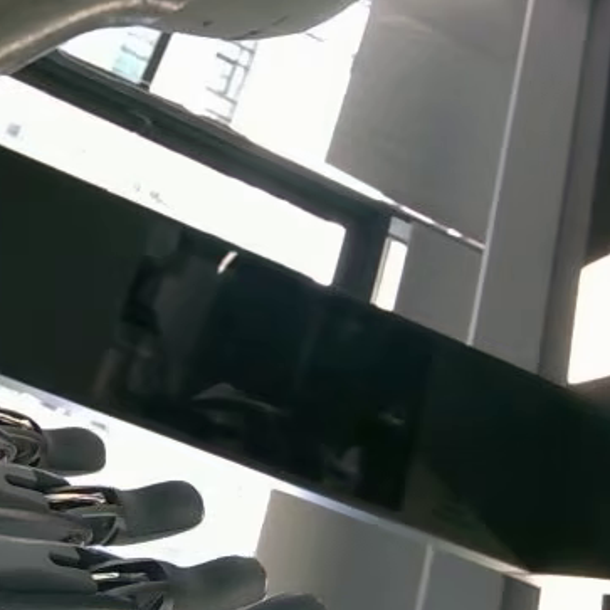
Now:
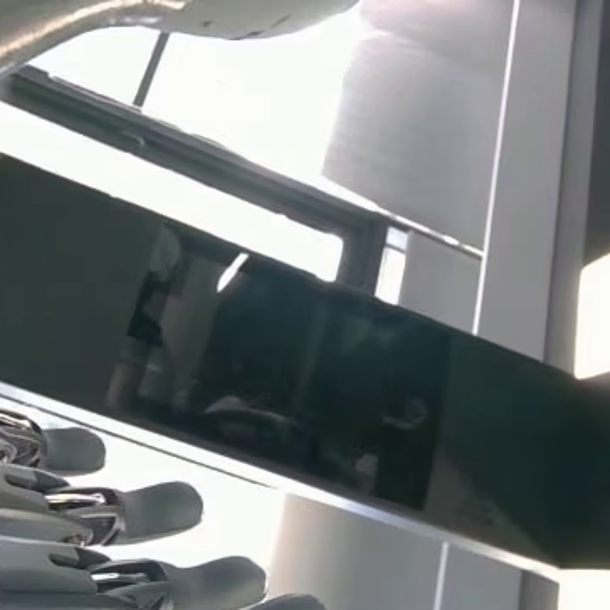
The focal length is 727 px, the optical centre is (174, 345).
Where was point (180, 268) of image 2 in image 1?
[176, 258]
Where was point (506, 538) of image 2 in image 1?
[480, 542]
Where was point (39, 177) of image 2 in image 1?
[35, 170]
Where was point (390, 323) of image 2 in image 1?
[379, 329]
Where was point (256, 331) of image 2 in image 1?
[243, 330]
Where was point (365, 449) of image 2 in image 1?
[349, 446]
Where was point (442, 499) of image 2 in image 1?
[419, 502]
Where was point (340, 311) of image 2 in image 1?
[332, 314]
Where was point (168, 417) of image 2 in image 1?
[156, 407]
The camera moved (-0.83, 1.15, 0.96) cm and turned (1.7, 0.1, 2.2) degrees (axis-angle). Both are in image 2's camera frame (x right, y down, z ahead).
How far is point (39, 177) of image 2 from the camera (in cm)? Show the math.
Match in image 1: (35, 170)
Lens distortion: small
Without the rotation = (35, 170) rotated by (-1.7, -0.1, -2.2) degrees = (28, 198)
Disparity in y = 198 - 177 = 21 px
Pixels from centre = 198 - 345 = -147 px
Depth = (focal length · move down - pixels from centre · move ahead) / disparity = (727 · 1.15 - (-147) · 0.96) / 21 = (836.05 - (-141.12)) / 21 = 977.17 / 21 = 46.5 cm
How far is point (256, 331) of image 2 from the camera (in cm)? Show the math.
Match in image 1: (243, 330)
Lens distortion: small
Without the rotation = (243, 330) rotated by (-1.7, -0.1, -2.2) degrees = (241, 349)
Disparity in y = 349 - 331 = 18 px
Pixels from centre = 349 - 345 = 4 px
Depth = (focal length · move down - pixels from centre · move ahead) / disparity = (727 · 1.15 - 4 · 0.96) / 18 = (836.05 - 3.84) / 18 = 832.21 / 18 = 46.2 cm
